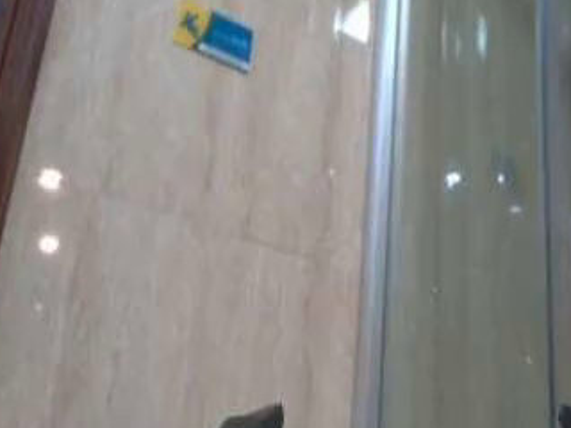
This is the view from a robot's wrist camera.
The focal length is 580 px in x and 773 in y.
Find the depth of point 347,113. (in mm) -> ~1010 mm
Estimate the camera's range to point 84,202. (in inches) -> ~32.6 in
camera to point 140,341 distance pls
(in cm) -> ~81.1 cm
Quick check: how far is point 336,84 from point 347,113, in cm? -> ~4.2 cm
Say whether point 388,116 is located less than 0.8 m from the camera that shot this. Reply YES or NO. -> NO
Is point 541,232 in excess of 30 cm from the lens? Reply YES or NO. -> YES
